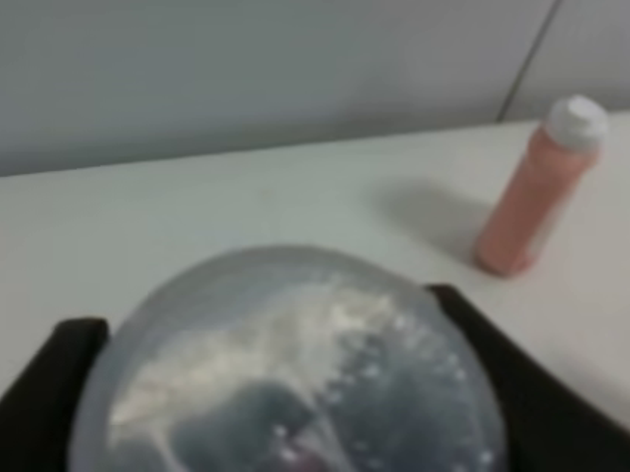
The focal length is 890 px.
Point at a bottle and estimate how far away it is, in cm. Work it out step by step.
Position in the image: (564, 146)
Endpoints: (516, 170), (566, 201)
Size in the image = √((566 - 516)² + (201 - 170)²) = 59 px
Physical size ≈ 3.2 cm
Distance from the camera = focal length × physical size / size in the image = 890 × 3.2 / 59 = 48.3 cm
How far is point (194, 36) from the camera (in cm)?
52.1
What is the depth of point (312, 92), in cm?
58.9
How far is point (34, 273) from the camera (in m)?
0.47
